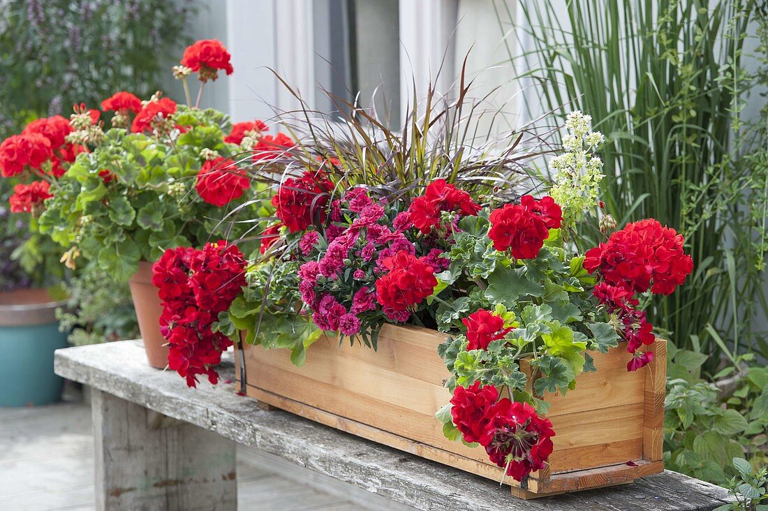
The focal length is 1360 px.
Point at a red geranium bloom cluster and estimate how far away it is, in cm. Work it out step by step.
Location: (636, 275)
Edge pixels: (627, 367), (646, 220)
Size in the image = √((646 - 627)² + (367 - 220)²) = 148 px
Actual size ≈ 17.3 cm
Distance = focal length × actual size / size in the image = 1360 × 17.3 / 148 = 159.0 cm
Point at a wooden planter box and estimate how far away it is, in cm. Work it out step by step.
Location: (419, 393)
Edge pixels: (238, 371), (662, 435)
Size in the image = √((662 - 238)² + (435 - 371)²) = 429 px
Actual size ≈ 52.0 cm
Distance = focal length × actual size / size in the image = 1360 × 52.0 / 429 = 164.8 cm
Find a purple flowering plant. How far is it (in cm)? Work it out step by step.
Location: (359, 264)
Edge pixels: (327, 330), (393, 200)
Size in the image = √((393 - 327)² + (330 - 200)²) = 146 px
Actual size ≈ 18.3 cm
Distance = focal length × actual size / size in the image = 1360 × 18.3 / 146 = 170.5 cm
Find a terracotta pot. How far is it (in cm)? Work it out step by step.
Location: (149, 315)
Edge pixels: (139, 263), (159, 368)
Size in the image = √((159 - 139)² + (368 - 263)²) = 107 px
Actual size ≈ 17.1 cm
Distance = focal length × actual size / size in the image = 1360 × 17.1 / 107 = 217.3 cm
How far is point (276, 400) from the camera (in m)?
1.915
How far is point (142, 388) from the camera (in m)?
2.088
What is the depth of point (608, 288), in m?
1.584
